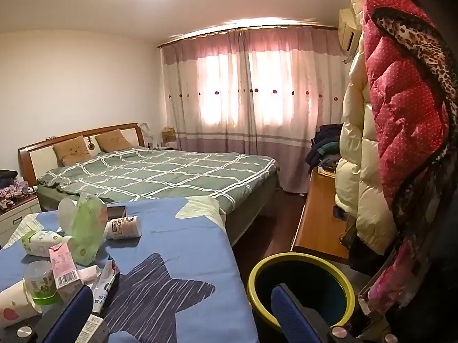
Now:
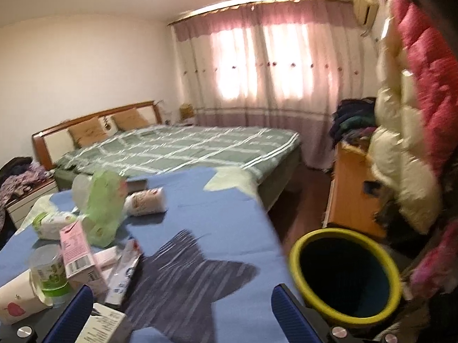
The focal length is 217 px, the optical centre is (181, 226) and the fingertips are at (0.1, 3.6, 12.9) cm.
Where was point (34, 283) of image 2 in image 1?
[28, 292]
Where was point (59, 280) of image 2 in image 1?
[48, 291]
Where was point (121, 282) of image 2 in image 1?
[101, 294]
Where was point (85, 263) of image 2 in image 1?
[72, 277]
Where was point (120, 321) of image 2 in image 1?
[100, 325]
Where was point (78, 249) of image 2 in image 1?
[66, 266]
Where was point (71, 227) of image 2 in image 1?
[59, 247]
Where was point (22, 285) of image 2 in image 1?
[17, 293]
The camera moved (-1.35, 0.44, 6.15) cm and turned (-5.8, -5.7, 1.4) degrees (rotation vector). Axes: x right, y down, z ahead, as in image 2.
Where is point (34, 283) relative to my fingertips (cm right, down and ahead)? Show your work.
Same point in image 1: (28, 292)
Lens distortion: too large to triangulate
Estimated depth ≈ 22.9 cm
Right of the camera ≈ -19.3 cm
Down from the camera ≈ 7.5 cm
From the fingertips = (right, down, depth) - fingertips = (-19.3, 7.5, 22.9) - (0.1, 3.6, 12.9) = (-19.4, 3.9, 10.0) cm
Would the fingertips close on that exact spot? no
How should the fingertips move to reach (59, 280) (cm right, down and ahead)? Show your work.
Same point in image 1: (48, 291)
Lens distortion: too large to triangulate
Estimated depth ≈ 24.7 cm
Right of the camera ≈ -16.2 cm
Down from the camera ≈ 7.1 cm
From the fingertips = (right, down, depth) - fingertips = (-16.2, 7.1, 24.7) - (0.1, 3.6, 12.9) = (-16.3, 3.5, 11.8) cm
Would the fingertips close on that exact spot? no
